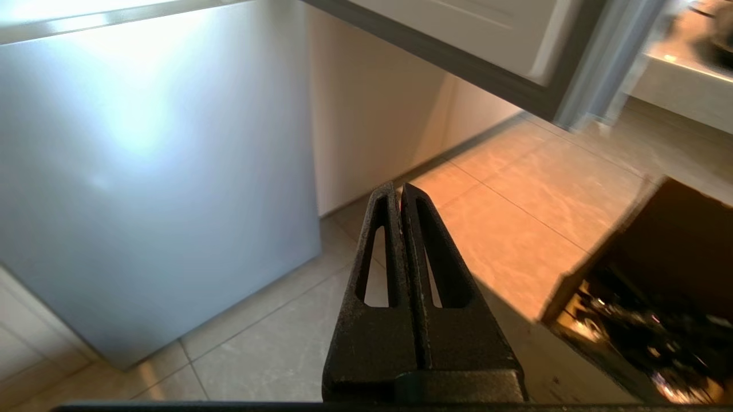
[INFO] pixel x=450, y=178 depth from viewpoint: 149.7 cm
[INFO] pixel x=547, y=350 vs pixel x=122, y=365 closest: Pixel x=547, y=350
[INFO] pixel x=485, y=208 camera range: 138.1 cm
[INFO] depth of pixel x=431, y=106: 124.8 cm
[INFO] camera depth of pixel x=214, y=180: 77.0 cm
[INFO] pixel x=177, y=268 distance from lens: 83.9 cm
